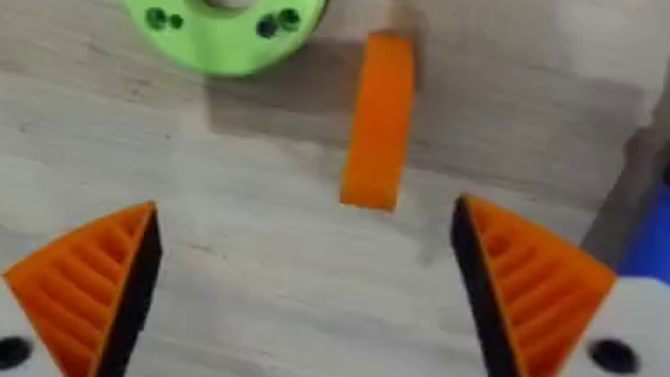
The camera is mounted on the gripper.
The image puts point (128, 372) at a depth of 39.0 cm.
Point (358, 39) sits 28.8 cm from the camera.
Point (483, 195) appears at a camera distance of 31.7 cm.
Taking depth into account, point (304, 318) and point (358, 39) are 16.0 cm apart.
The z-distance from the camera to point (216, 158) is 31.9 cm.
